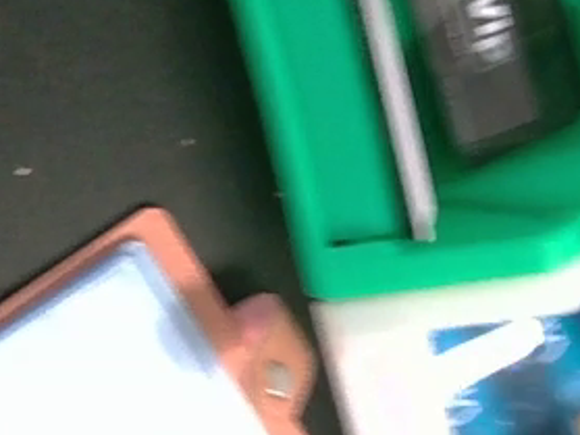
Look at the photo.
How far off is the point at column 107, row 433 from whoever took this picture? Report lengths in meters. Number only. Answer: 0.220
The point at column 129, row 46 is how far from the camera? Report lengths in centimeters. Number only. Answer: 22.7
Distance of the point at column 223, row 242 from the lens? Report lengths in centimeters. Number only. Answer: 24.4
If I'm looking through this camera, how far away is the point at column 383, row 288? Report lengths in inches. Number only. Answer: 8.6
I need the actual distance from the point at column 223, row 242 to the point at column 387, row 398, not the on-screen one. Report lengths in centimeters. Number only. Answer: 6.5
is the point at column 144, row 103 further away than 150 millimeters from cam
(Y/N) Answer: Y
